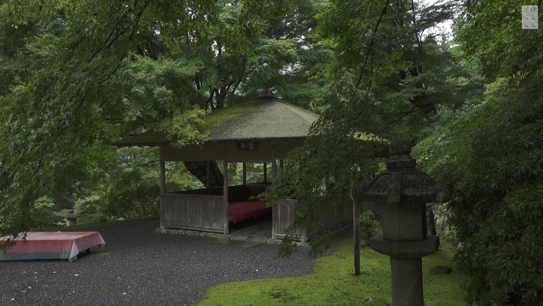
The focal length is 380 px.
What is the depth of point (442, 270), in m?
6.84
